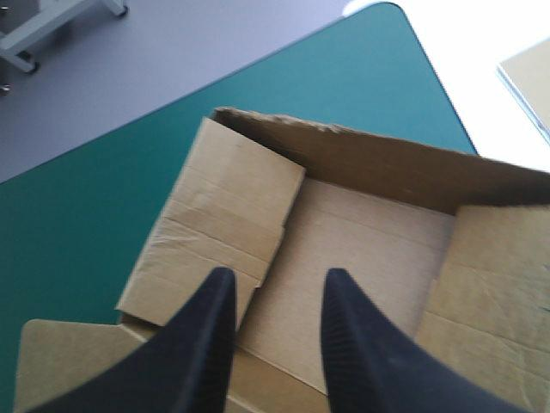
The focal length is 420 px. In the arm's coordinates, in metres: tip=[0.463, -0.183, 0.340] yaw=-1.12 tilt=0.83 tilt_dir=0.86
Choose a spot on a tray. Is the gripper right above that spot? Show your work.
Tray: at (361, 240)
Spot straight below the gripper: (403, 340)
Gap right in the picture ≈ -0.027 m
Gap up in the picture ≈ 0.086 m
Picture right, in the arm's axes = (cos(yaw), sin(yaw)) = (cos(-1.12), sin(-1.12)) = (0.436, -0.900)
Picture up, in the arm's axes = (-sin(yaw), cos(yaw)) = (0.900, 0.436)
Move = gap right * picture right + gap up * picture up = -0.027 * (0.436, -0.900) + 0.086 * (0.900, 0.436) = (0.066, 0.062) m
Goal = tip + move = (0.463, -0.183) + (0.066, 0.062) = (0.529, -0.121) m
Distance to move = sqrt(0.066^2 + 0.062^2) = 0.091 m
Lined up (within 0.02 m)? 0.091 >= 0.02, so no
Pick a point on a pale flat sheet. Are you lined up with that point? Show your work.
Pale flat sheet: at (528, 82)
Spot straight below the gripper: (403, 340)
Gap right in the picture ≈ 0.129 m
Gap up in the picture ≈ 0.216 m
Picture right, in the arm's axes = (cos(yaw), sin(yaw)) = (cos(-1.12), sin(-1.12)) = (0.436, -0.900)
Picture up, in the arm's axes = (-sin(yaw), cos(yaw)) = (0.900, 0.436)
Move = gap right * picture right + gap up * picture up = 0.129 * (0.436, -0.900) + 0.216 * (0.900, 0.436) = (0.251, -0.022) m
Goal = tip + move = (0.463, -0.183) + (0.251, -0.022) = (0.714, -0.205) m
Distance to move = sqrt(0.251^2 + (-0.022)^2) = 0.252 m
Lined up (within 0.02 m)? 0.252 >= 0.02, so no
